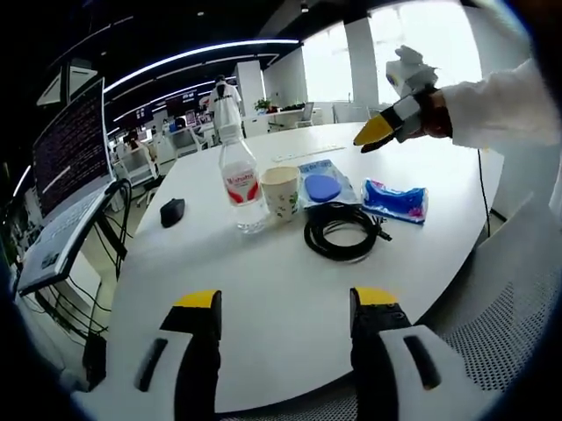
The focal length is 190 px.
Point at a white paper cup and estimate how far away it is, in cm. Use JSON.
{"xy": [282, 202], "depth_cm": 29.5}
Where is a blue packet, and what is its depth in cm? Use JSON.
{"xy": [407, 206], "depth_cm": 30.0}
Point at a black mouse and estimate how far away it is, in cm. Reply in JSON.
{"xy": [172, 210], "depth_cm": 36.0}
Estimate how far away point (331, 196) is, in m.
0.362
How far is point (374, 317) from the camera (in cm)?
7.4
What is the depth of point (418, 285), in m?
0.176
